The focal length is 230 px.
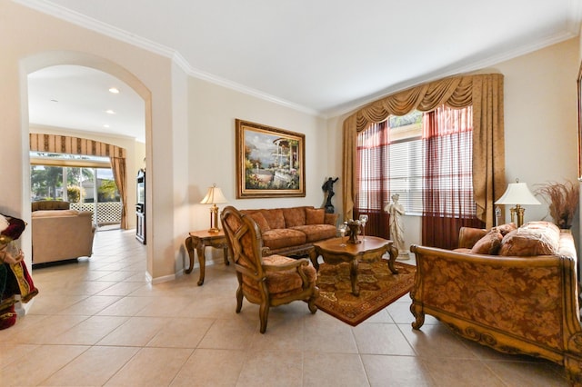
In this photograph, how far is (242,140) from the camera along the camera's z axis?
4.29 m

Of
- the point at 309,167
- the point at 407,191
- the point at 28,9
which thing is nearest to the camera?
the point at 28,9

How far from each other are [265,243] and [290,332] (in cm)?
176

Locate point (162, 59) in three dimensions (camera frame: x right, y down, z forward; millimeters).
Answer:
(-1760, -1835, 3127)

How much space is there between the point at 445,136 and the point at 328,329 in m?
3.68

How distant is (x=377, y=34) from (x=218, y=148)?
2885 millimetres

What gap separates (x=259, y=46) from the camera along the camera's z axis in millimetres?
3088

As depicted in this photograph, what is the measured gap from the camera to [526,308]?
59.4 inches

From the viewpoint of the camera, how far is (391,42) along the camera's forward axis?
300 cm

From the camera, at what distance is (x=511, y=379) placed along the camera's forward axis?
4.82 ft

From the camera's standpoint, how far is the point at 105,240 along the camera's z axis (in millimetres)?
5875

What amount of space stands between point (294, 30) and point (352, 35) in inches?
29.2

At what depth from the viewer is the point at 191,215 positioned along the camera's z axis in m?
3.69

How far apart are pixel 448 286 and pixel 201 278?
275cm

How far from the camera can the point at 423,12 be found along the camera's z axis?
249 cm

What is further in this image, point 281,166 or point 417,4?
point 281,166

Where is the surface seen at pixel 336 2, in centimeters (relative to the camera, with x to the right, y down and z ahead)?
(46, -197, 235)

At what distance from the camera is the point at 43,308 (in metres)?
2.38

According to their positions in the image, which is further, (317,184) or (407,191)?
(317,184)

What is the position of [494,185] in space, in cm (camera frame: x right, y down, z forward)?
(300, -11, 338)

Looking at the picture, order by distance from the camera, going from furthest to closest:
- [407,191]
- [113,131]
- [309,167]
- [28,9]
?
[113,131]
[309,167]
[407,191]
[28,9]

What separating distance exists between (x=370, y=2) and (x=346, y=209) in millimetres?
3784
